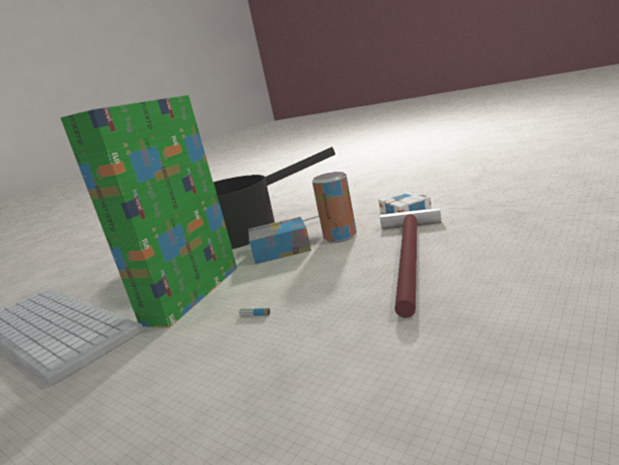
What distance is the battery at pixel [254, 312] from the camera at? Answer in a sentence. Measured from the camera, the battery at pixel [254, 312] is 58.5 centimetres away.
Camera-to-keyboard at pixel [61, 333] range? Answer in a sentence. The camera is separated from the keyboard at pixel [61, 333] by 62.5 centimetres.
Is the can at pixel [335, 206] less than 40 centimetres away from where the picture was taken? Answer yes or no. no
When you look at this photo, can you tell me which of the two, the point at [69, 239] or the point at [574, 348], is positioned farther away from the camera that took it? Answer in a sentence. Comparing how far the point at [69, 239] and the point at [574, 348] are from the camera, the farther is the point at [69, 239].
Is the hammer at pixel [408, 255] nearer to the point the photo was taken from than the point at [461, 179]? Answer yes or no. yes
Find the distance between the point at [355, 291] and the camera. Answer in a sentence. Looking through the camera, the point at [355, 291] is about 60.1 centimetres away.
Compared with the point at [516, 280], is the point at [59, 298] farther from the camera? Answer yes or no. yes
